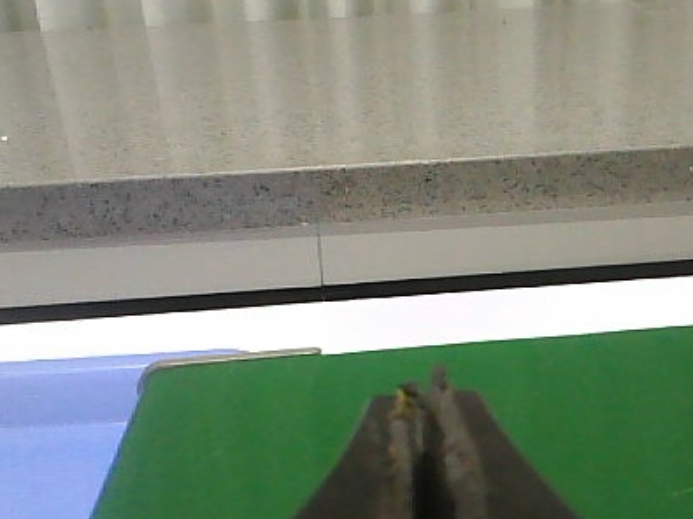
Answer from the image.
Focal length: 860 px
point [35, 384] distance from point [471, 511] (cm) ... 42.3
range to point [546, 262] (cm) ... 56.4
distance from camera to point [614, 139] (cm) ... 54.5
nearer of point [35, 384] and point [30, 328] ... point [35, 384]
